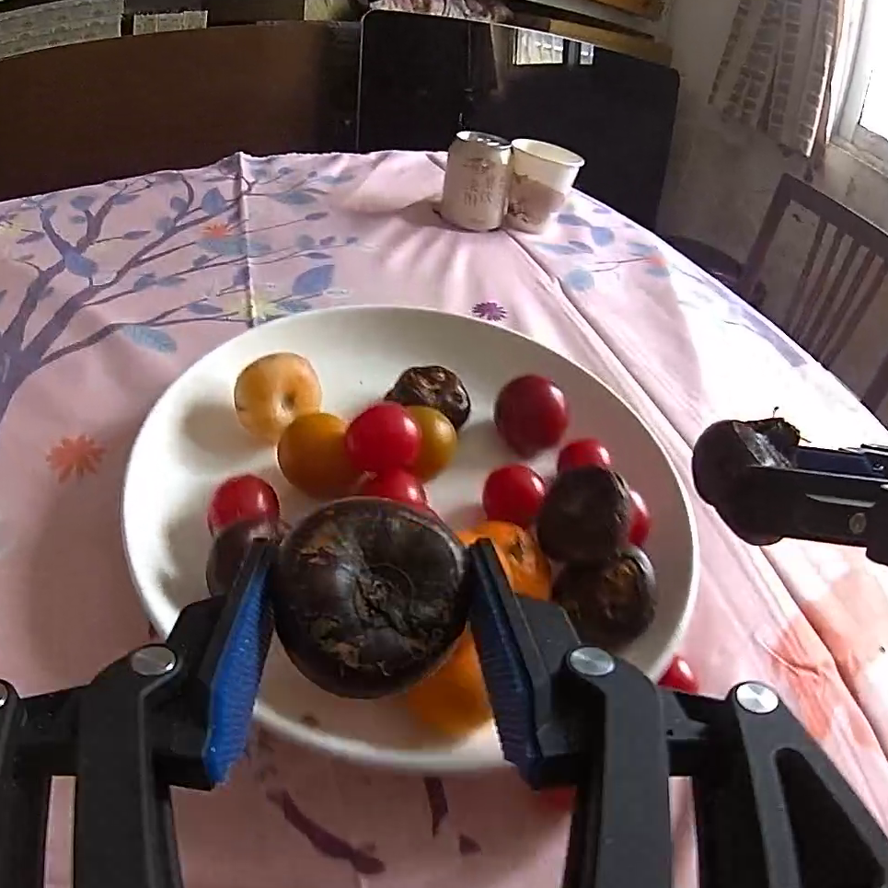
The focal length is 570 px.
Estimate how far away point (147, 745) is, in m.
0.059
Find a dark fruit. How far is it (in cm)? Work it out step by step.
Position in the image: (370, 602)
Edge pixels: (272, 605), (466, 590)
Size in the image = √((466 - 272)² + (605 - 590)²) = 195 px
Physical size ≈ 3.8 cm
Depth = focal length × physical size / size in the image = 570 × 3.8 / 195 = 11.1 cm
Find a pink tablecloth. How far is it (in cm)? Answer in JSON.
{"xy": [29, 381], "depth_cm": 30.8}
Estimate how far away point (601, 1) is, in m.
1.102
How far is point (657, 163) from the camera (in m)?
1.368
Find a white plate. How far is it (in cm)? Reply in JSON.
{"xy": [186, 473], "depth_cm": 25.1}
